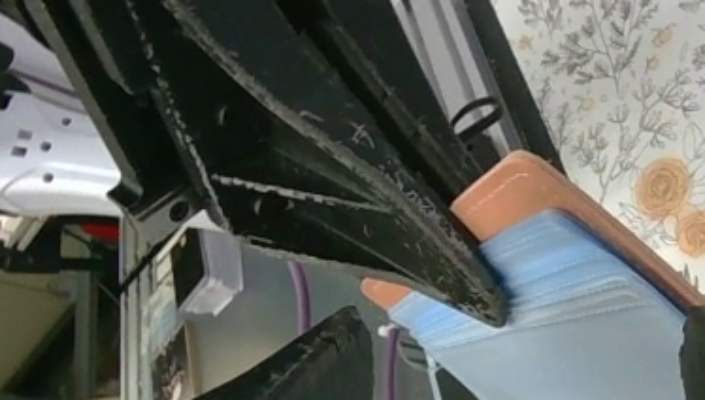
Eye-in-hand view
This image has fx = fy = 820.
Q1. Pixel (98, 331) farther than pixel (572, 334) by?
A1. Around 260.0 centimeters

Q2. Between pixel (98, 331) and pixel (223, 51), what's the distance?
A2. Around 274.2 centimeters

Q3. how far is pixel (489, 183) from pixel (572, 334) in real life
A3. Around 4.0 centimeters

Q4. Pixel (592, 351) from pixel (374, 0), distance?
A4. Around 9.3 centimeters

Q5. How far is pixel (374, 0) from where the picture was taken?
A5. Around 19.0 centimeters

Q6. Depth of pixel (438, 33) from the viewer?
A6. Around 71.3 centimeters

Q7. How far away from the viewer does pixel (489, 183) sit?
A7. Around 16.4 centimeters

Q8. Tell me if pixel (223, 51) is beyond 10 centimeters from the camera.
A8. Yes

